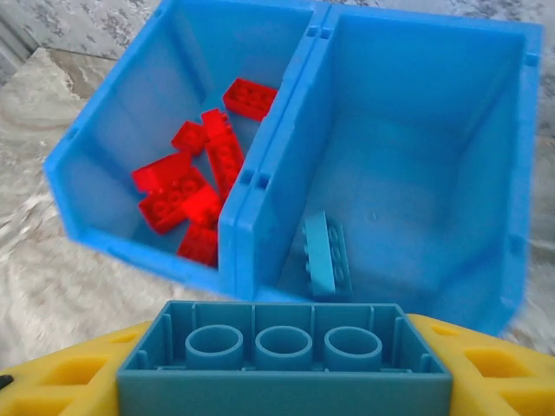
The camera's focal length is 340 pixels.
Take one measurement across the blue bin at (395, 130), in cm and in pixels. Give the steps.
Real size ≈ 30.7 cm
Edge pixels: (67, 134), (529, 180)
Apparent size = √((529 − 67)² + (180 − 134)²) = 464 px
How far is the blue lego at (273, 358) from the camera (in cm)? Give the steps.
Real size ≈ 6.5 cm
Edge pixels: (127, 358), (437, 358)
Apparent size = 437 − 127 = 310 px
Distance = focal length × real size / apparent size = 340 × 6.5 / 310 = 7.1 cm
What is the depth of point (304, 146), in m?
0.266
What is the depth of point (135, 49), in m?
0.281
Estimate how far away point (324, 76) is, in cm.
26.6
